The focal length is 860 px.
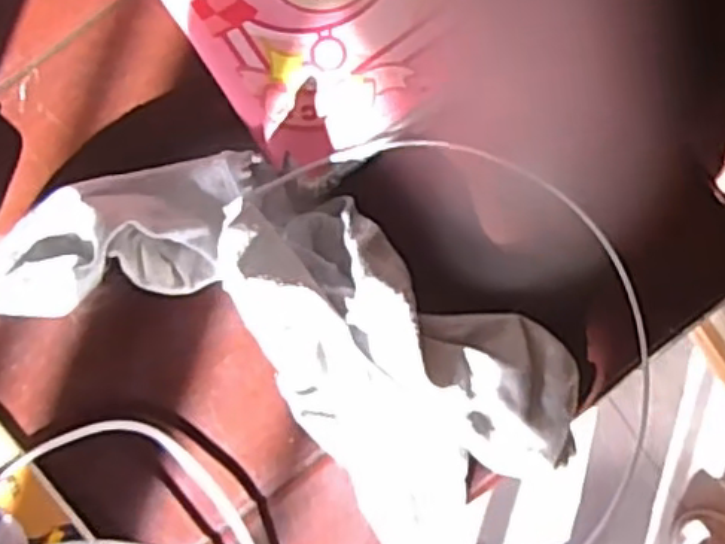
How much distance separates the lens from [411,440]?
447 mm

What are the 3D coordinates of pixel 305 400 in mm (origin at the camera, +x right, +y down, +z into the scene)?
(-28, 63, 465)

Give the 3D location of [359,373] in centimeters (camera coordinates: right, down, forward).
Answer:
(0.0, 4.8, 44.8)

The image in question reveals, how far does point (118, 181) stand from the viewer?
1.505 ft

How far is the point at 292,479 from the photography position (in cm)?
47.7

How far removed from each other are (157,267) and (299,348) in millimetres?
87

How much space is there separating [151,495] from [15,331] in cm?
11.5

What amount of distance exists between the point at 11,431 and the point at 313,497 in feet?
0.541

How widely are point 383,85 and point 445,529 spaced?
2.310ft

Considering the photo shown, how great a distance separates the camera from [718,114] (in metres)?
0.654

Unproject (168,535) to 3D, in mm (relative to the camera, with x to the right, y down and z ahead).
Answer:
(-97, 132, 483)

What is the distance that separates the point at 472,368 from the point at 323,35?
0.189 metres

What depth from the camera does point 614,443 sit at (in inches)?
39.14

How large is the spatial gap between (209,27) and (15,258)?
6.22 inches

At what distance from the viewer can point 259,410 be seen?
0.481 metres

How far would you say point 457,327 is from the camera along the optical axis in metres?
0.446

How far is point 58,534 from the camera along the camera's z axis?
0.488 meters

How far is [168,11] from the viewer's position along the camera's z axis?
47.0 cm
